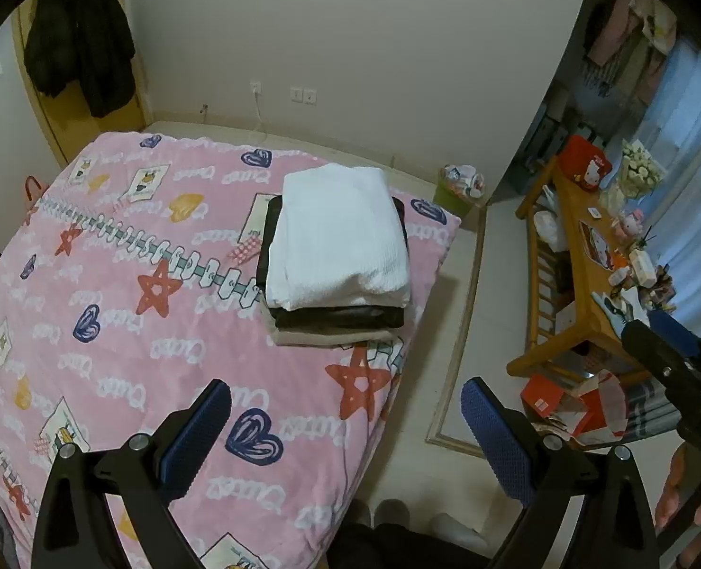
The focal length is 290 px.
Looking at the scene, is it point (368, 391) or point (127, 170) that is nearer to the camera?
point (368, 391)

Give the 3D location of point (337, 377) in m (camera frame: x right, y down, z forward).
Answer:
(-0.025, 0.183, 0.556)

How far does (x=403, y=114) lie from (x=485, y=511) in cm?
199.8

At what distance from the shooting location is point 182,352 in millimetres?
532

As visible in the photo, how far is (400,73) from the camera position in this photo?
1263 mm

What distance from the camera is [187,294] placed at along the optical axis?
0.609 m

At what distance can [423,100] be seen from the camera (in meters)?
1.353

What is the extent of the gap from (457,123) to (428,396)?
4.642 feet

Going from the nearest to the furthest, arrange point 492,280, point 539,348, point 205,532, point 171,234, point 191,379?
point 205,532
point 191,379
point 171,234
point 539,348
point 492,280

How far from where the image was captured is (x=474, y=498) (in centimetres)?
81.6

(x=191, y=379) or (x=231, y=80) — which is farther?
(x=231, y=80)

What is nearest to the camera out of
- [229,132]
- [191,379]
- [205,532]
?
[205,532]

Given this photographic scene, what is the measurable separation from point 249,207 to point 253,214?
0.109ft

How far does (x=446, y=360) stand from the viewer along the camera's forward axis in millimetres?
1115

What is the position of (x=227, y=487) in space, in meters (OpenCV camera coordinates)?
(-0.217, 0.359, 0.391)

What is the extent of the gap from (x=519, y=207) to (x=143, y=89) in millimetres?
3132

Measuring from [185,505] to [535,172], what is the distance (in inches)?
89.44

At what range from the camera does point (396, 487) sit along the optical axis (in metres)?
0.838

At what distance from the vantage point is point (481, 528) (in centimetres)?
74.2

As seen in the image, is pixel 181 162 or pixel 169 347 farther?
pixel 181 162

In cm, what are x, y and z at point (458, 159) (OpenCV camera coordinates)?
(65.3, -76.2, 157.5)

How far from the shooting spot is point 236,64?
144.3 cm

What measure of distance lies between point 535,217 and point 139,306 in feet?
5.922
